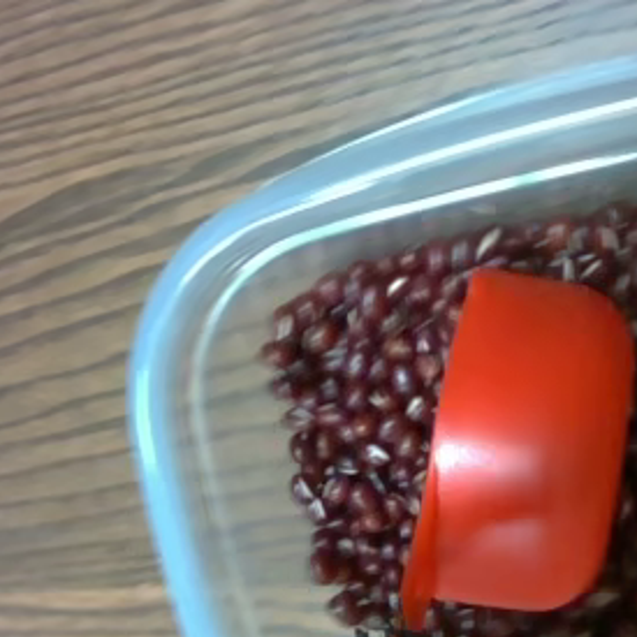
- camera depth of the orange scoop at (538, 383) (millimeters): 127
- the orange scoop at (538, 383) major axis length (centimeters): 5.9
